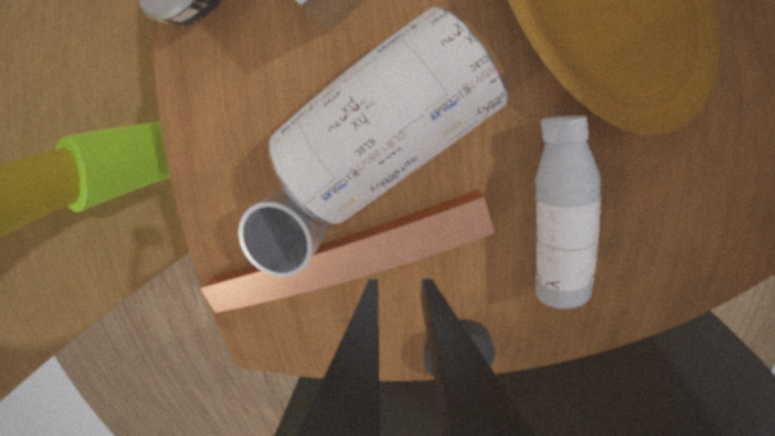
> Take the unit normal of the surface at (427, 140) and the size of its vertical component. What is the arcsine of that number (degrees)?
About 49°
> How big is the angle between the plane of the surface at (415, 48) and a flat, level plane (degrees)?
About 30°
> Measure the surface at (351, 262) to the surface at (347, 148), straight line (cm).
About 9.6 cm
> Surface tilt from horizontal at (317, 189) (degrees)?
About 14°
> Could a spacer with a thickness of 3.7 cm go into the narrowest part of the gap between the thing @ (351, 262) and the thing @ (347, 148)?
No
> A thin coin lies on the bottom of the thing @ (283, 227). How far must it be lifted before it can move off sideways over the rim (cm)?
About 5.2 cm
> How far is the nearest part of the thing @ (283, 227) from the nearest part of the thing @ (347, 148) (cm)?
About 0.7 cm
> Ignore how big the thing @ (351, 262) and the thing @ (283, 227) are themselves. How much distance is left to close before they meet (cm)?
About 0.5 cm
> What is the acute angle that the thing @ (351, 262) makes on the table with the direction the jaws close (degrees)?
About 23°
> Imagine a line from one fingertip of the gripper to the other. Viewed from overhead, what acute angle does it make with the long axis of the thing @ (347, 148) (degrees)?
About 38°
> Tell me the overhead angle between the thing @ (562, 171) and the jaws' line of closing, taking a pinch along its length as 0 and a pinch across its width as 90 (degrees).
About 78°
